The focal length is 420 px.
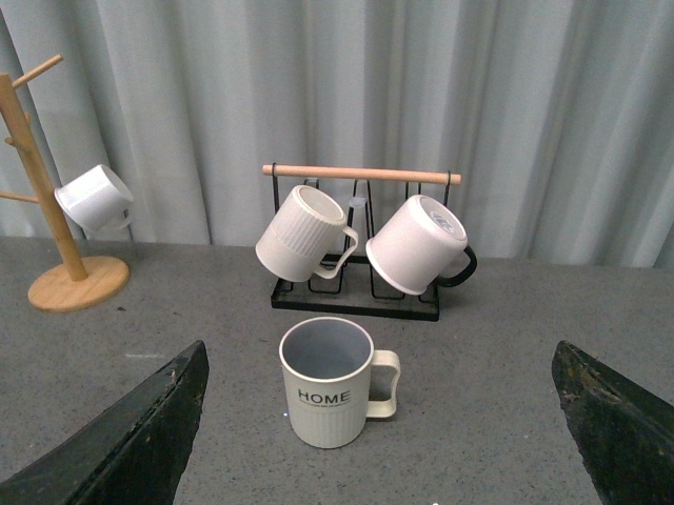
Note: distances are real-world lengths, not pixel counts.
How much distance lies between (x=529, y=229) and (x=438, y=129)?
0.762 ft

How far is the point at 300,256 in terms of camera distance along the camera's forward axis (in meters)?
0.50

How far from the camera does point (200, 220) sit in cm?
70.5

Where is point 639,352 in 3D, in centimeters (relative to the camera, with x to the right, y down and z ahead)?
(36.2, 11.4, 49.7)

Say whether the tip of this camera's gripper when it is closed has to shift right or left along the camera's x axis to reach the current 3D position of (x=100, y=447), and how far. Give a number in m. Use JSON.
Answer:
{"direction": "left", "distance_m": 0.045}

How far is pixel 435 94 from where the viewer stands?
1.918 feet

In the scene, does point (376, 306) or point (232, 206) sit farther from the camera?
point (232, 206)

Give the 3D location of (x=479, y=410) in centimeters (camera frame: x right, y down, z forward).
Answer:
(14.5, 15.6, 42.6)

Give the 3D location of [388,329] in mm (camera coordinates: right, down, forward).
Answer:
(64, 92, 533)

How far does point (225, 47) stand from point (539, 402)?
0.57 metres

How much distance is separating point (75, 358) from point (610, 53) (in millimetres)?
779

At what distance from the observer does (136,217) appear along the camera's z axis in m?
0.71

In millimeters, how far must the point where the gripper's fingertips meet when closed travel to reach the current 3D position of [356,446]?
330

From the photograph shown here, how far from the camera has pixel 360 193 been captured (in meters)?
0.57

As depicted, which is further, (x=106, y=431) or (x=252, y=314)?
(x=252, y=314)

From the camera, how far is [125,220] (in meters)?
0.62

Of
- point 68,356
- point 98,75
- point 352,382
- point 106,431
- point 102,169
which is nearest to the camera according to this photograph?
point 106,431

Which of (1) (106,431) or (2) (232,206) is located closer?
(1) (106,431)

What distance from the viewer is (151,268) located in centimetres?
65.4

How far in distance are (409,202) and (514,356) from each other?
0.722 feet

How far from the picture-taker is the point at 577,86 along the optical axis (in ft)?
1.93

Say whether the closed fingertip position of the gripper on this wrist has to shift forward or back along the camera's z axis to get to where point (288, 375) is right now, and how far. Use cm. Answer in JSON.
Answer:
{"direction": "forward", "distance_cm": 25.2}

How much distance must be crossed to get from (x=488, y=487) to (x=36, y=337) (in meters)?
0.54

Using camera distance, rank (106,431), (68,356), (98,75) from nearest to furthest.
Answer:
(106,431) < (68,356) < (98,75)

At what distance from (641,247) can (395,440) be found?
535mm

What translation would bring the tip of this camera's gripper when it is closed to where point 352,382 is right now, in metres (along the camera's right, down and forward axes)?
(0.004, 0.080, 0.245)

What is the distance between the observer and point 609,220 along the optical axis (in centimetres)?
65.4
